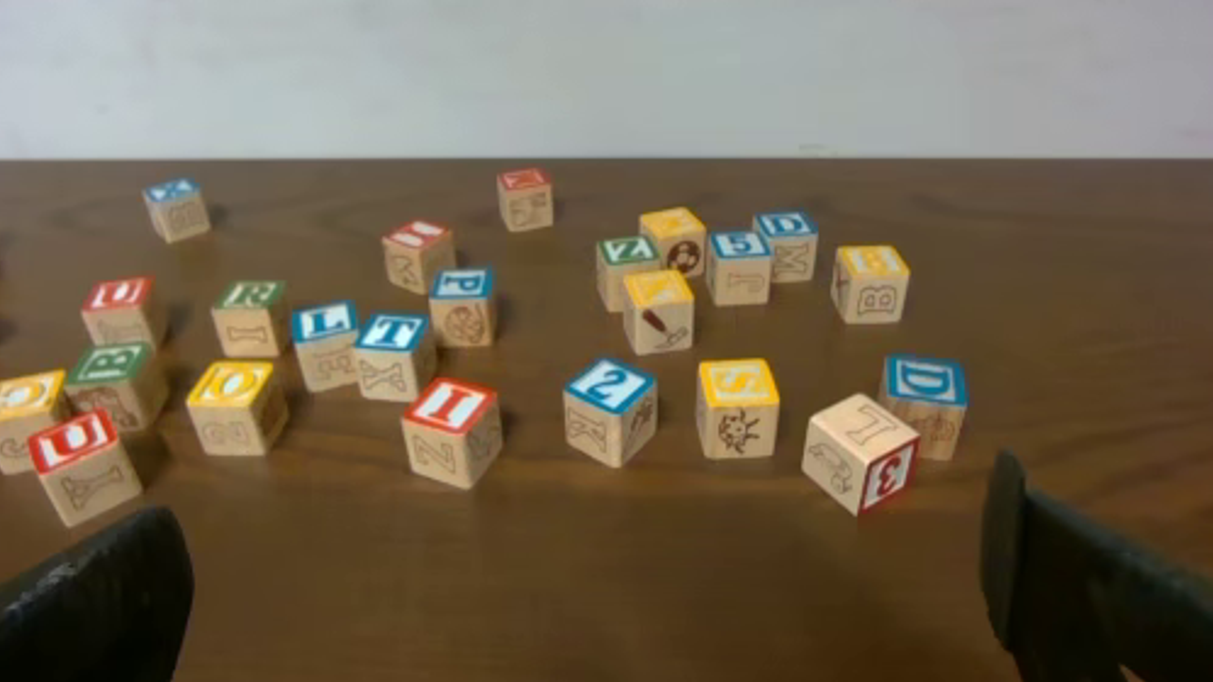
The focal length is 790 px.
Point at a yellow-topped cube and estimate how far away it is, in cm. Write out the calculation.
Location: (736, 410)
Edge pixels: (738, 359), (738, 459)
Size in pixels = 459 − 359 = 100 px
Physical size ≈ 4.2 cm
Depth = focal length × physical size / size in pixels = 790 × 4.2 / 100 = 33.2 cm
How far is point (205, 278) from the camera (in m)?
0.48
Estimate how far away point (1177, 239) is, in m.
0.47
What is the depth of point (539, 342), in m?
0.41
